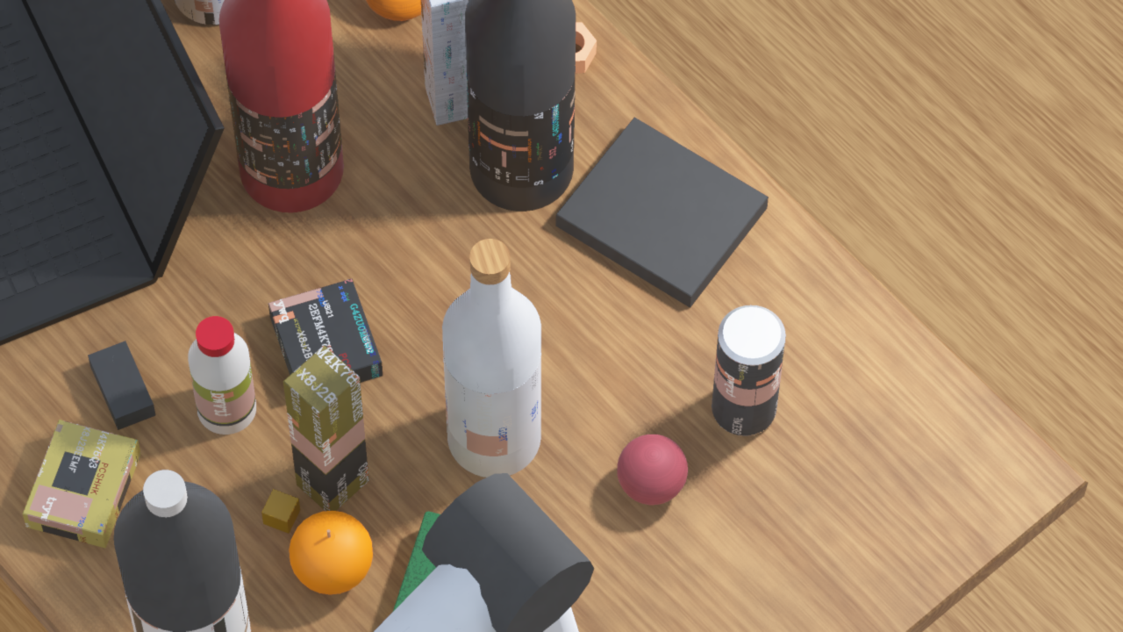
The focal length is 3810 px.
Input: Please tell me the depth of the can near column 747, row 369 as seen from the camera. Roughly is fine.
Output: 10 feet.
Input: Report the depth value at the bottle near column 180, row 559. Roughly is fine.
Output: 9 feet.
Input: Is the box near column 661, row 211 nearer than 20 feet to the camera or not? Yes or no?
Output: Yes.
